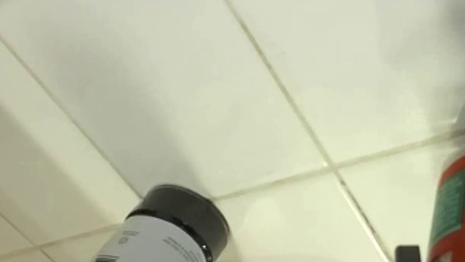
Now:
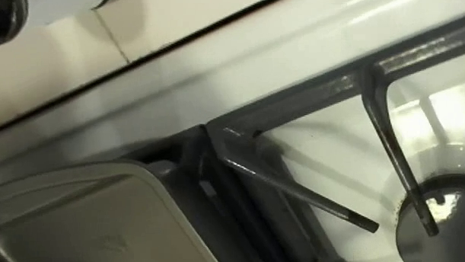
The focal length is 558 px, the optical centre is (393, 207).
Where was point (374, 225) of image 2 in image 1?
out of view
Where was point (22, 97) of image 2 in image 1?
out of view
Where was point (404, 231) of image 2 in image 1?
out of view
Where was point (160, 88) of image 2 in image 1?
out of view
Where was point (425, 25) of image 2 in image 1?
out of view
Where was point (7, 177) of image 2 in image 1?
out of view
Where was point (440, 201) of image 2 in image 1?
out of view
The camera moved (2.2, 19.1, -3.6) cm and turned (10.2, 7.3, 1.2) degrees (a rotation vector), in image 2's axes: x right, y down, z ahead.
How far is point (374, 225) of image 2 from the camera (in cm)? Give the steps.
Same point in image 1: out of view, so can't triangulate
Estimated depth ≈ 34.4 cm
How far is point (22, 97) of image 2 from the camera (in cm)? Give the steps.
Same point in image 1: out of view, so can't triangulate
Estimated depth ≈ 35.1 cm
